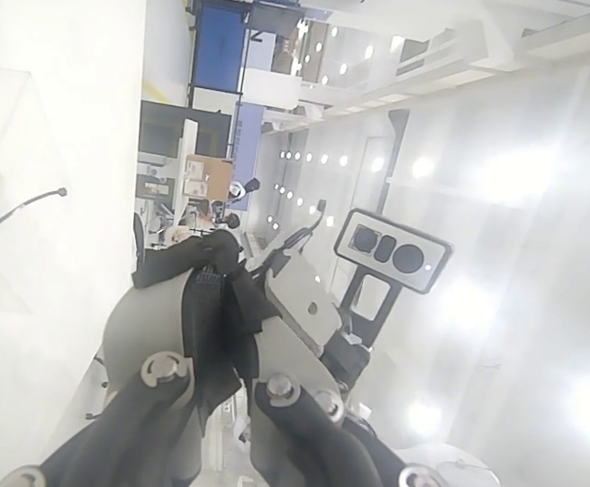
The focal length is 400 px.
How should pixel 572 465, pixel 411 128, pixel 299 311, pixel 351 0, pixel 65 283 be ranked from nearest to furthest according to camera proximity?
pixel 299 311 < pixel 65 283 < pixel 572 465 < pixel 351 0 < pixel 411 128

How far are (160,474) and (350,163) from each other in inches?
265.38

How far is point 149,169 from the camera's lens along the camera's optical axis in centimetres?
246.7

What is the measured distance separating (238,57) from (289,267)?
613.3 centimetres

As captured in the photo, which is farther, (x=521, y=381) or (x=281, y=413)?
(x=521, y=381)

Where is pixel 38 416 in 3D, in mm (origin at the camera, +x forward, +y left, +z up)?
(331, 244, -164)

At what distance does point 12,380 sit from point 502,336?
498.9 centimetres

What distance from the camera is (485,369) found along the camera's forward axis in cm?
461.9

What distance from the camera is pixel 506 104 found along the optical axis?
5.244m

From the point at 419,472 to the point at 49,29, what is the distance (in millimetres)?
376

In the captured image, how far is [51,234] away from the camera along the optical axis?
0.339 meters

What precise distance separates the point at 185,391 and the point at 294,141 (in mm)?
6597

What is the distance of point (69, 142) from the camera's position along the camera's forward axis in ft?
1.208

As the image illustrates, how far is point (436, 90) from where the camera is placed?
6.004 meters

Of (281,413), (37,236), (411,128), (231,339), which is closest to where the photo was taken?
(281,413)

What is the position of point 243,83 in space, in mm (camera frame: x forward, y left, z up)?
(5951, 805, 2233)

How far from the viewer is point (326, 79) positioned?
21.361 feet

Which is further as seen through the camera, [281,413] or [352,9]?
[352,9]

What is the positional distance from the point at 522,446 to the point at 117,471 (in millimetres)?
4993

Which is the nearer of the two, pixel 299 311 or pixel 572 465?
pixel 299 311

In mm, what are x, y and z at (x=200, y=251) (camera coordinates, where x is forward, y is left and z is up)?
(134, 33, -3)

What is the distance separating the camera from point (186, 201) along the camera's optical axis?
2413 mm

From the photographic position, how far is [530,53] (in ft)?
16.257
